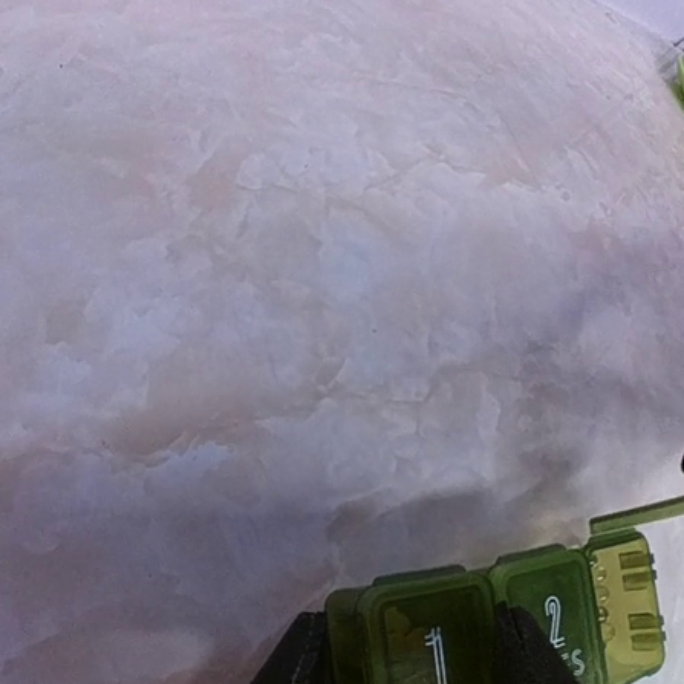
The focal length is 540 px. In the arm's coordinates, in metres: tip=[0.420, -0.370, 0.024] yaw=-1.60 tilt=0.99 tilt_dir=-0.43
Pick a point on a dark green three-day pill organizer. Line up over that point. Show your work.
Dark green three-day pill organizer: at (410, 632)
Spot straight below the gripper: (410, 632)
Error right in the picture ≈ -0.003 m
Error up in the picture ≈ 0.001 m
Picture right, in the arm's axes = (cos(yaw), sin(yaw)) = (cos(-1.60), sin(-1.60)) = (-0.029, -1.000)
Picture up, in the arm's axes = (-sin(yaw), cos(yaw)) = (1.000, -0.029)
Move = error right * picture right + error up * picture up = -0.003 * (-0.029, -1.000) + 0.001 * (1.000, -0.029) = (0.001, 0.003) m
New position = tip + move = (0.420, -0.370) + (0.001, 0.003) = (0.421, -0.367) m
Length of the move = sqrt(0.001^2 + 0.003^2) = 0.003 m
Already lined up (within 0.02 m)? 0.003 < 0.02, so yes
